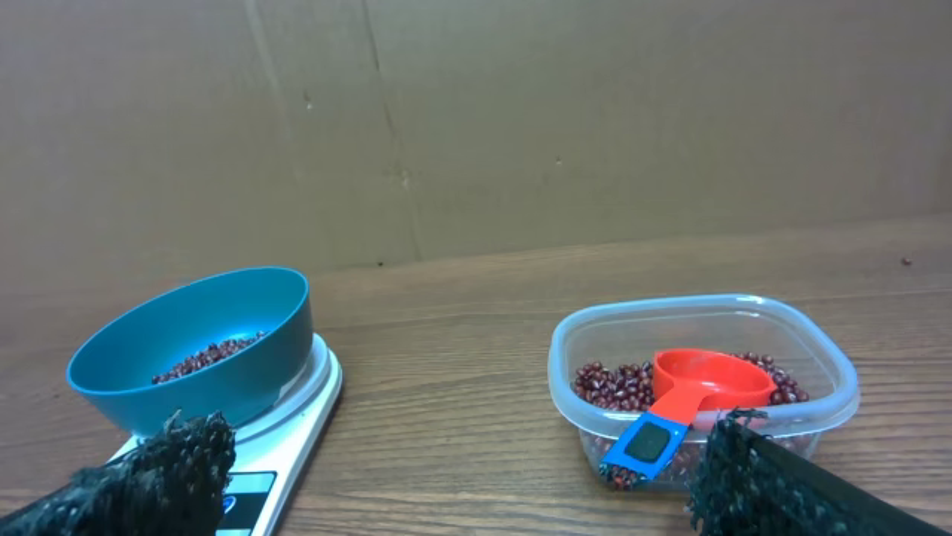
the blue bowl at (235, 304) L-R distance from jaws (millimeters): 219 left
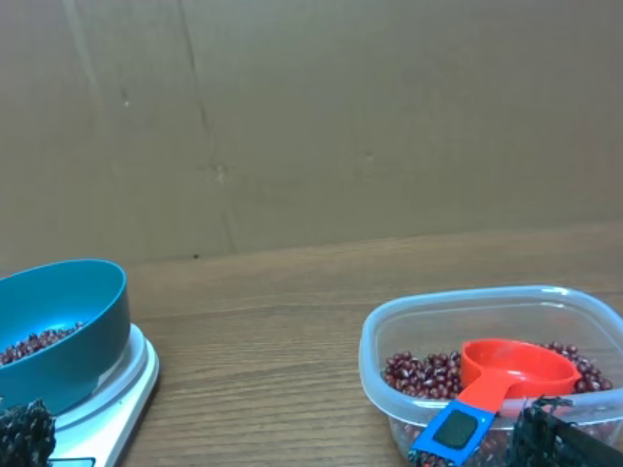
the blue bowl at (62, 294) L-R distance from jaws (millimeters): 212 left
